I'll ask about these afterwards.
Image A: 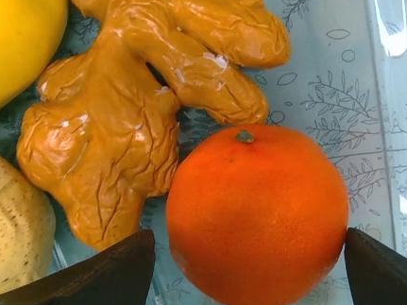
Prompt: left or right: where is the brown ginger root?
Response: Left.

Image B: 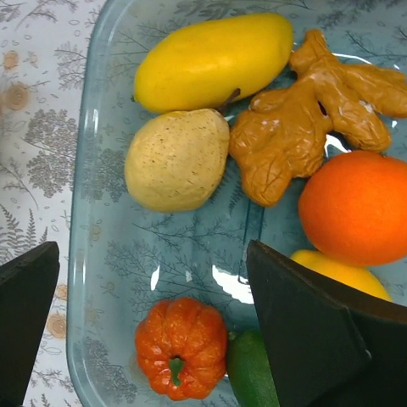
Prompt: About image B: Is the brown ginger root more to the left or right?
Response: Right.

